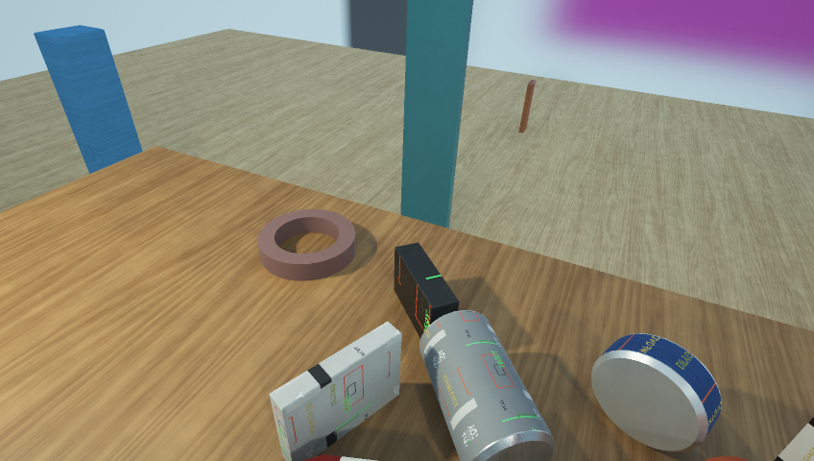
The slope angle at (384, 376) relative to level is 90°.
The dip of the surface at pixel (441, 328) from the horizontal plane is 35°.
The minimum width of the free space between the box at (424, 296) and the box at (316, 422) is 5 cm.
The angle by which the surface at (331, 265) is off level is 90°.
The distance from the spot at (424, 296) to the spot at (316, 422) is 14 cm.
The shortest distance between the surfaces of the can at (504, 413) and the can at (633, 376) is 6 cm.
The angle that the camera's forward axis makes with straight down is 56°.
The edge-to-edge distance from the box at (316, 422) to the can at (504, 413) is 2 cm.
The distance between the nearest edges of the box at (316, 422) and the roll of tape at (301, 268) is 16 cm.
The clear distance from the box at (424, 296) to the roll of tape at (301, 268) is 7 cm.
